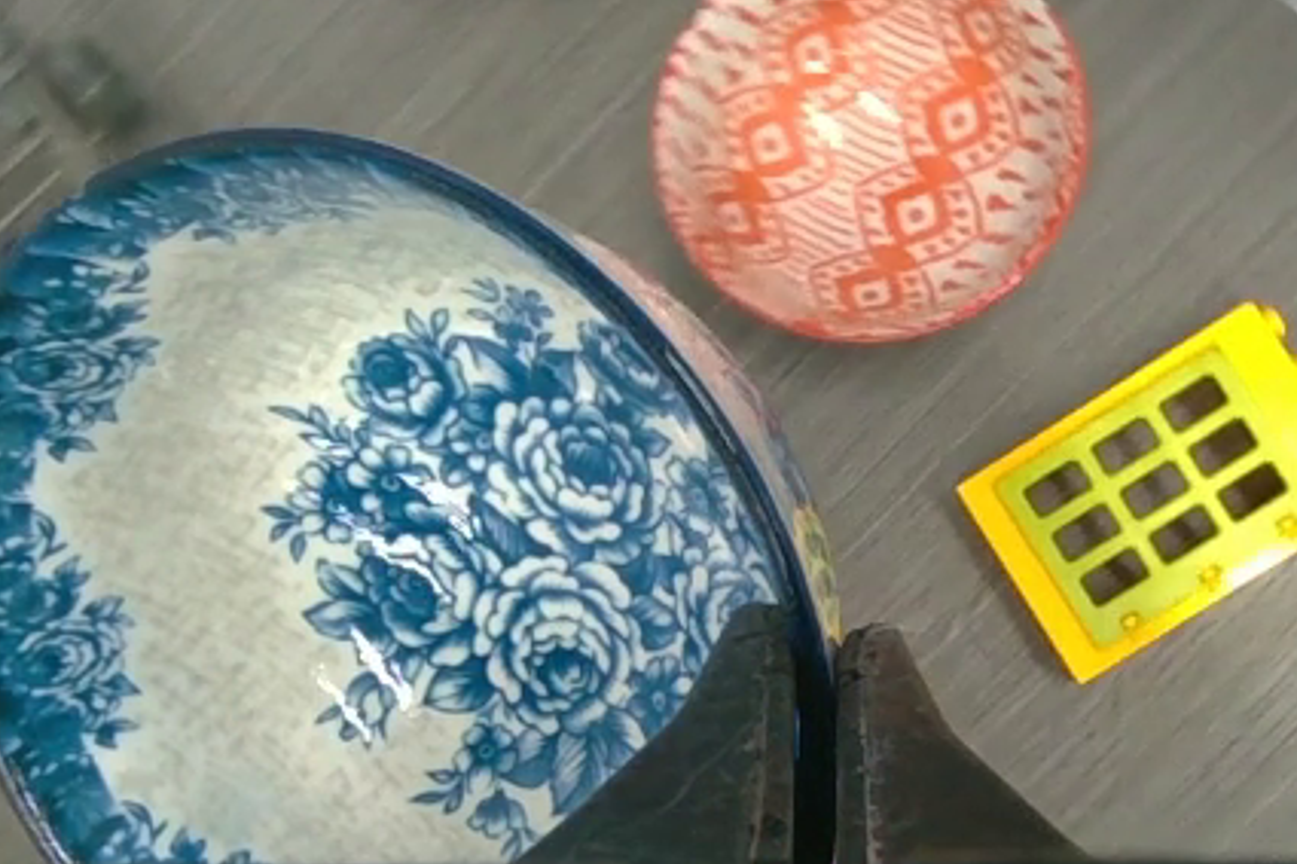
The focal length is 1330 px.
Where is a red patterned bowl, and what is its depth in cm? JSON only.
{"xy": [871, 117], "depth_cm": 38.4}
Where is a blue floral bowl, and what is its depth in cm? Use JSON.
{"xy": [376, 505], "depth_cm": 18.3}
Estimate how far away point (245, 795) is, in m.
0.179
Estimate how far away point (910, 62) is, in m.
0.382
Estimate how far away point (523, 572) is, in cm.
18.4
